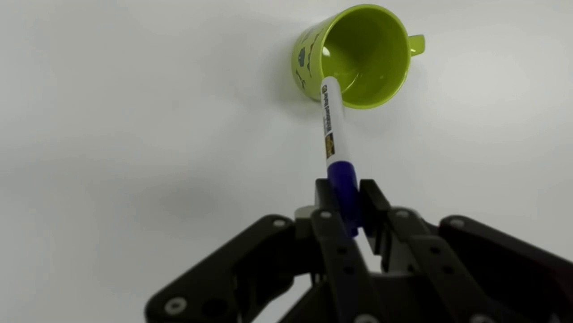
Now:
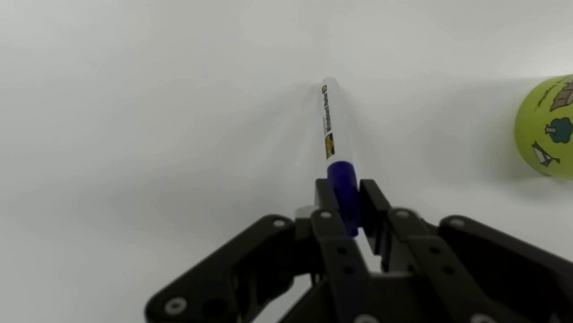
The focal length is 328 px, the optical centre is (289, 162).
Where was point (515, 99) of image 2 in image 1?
[287, 36]
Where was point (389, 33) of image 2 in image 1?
out of view
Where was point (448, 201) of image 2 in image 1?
[235, 114]
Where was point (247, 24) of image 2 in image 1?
out of view
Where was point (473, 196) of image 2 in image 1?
[255, 111]
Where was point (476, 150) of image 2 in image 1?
[257, 74]
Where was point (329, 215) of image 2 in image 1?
on the gripper
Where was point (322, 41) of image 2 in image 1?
out of view
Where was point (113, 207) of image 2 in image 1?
out of view
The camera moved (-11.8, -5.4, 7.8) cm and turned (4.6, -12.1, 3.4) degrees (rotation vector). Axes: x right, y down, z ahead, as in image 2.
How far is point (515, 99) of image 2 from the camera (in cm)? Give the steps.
In image 1: (287, 36)
Lens distortion: small
With the camera's turn undone = (287, 36) rotated by (-4.6, 12.1, -3.4) degrees = (350, 62)
Disparity in x = 350 - 515 = -165 px
Pixels from centre = 350 - 289 = 61 px
Depth = (focal length * move right - pixels from centre * move ahead) / disparity = (328 * (-11.8) - 61 * 7.8) / (-165) = (-3870.4 - 475.8) / (-165) = -4346.2 / (-165) = 26.3 cm
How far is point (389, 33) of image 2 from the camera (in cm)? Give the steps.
In image 1: out of view, so can't triangulate
Depth by eye ≈ 25.2 cm
